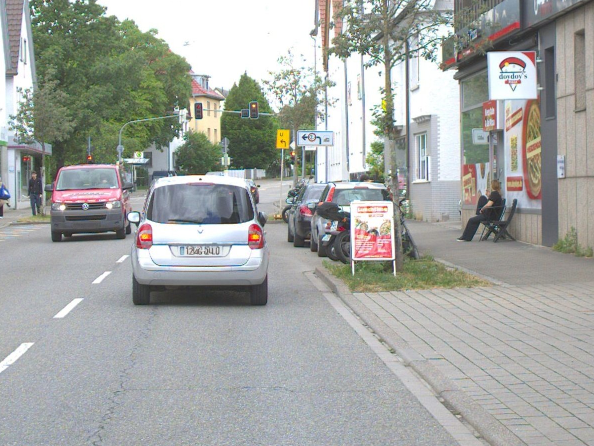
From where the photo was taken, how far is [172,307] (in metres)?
20.9

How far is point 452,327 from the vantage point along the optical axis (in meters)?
17.8

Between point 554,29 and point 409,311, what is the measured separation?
13.9 metres

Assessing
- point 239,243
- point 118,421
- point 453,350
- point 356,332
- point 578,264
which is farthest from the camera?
point 578,264

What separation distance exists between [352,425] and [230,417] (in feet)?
2.90

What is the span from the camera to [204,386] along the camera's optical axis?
1296cm

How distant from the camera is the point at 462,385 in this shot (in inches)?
512

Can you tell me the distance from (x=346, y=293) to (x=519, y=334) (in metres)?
6.96

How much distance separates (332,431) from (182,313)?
9518 mm

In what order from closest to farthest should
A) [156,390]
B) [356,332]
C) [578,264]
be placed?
1. [156,390]
2. [356,332]
3. [578,264]

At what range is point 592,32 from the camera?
95.6ft

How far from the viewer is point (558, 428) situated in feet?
35.2

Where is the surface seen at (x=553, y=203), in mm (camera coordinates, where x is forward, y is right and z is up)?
(33419, 4960, 385)

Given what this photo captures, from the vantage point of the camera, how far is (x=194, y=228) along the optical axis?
19935 mm

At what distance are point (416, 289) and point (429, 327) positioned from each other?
491 cm

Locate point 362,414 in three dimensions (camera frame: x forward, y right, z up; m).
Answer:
(11.61, 0.44, -1.28)

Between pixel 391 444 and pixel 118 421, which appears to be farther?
pixel 118 421

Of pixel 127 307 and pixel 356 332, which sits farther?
pixel 127 307

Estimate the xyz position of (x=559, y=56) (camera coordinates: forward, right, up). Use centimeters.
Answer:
(3233, 492, 310)

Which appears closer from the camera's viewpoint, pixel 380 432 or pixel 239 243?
pixel 380 432

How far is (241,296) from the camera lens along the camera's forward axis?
67.6 feet

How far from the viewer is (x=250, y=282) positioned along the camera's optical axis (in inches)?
783

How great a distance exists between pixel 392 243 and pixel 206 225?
235 inches
